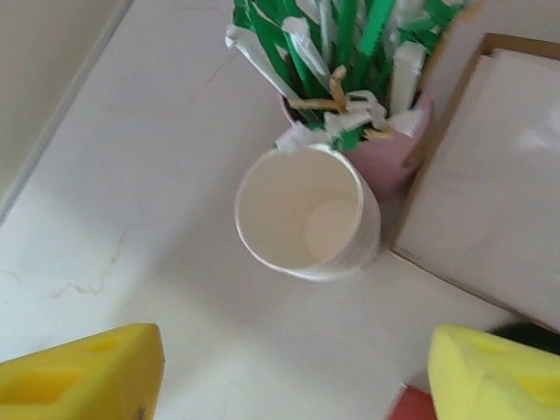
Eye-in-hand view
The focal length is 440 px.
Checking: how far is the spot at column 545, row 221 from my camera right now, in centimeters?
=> About 34.2 cm.
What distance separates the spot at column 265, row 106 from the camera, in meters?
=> About 0.493 m.
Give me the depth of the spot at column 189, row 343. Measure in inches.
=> About 18.2 in.
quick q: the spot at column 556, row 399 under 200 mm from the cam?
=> Yep.
